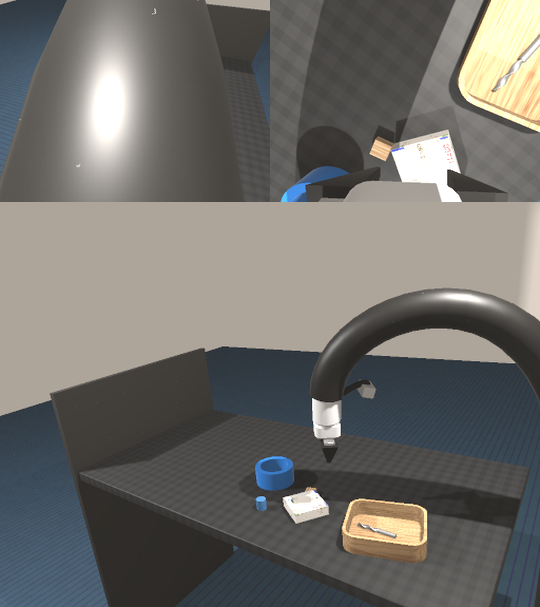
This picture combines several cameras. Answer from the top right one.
how far ahead of the gripper tips is the box at (425,158) along its axis
Use cm. Round it.
11 centimeters.
How far the fingers are from the block at (381,149) (cm)? Round it.
15 centimeters.
is it lined up with the box at (425,158) within 1.8 centimeters or not
True or false?
False.
how much further forward from the jaw tips to the drill bit
Use cm. Round it.
11 centimeters.
To aim straight at the drill bit, how far up or down in the gripper's own frame should the gripper travel (cm)? Round it.
Up: 9 centimeters.
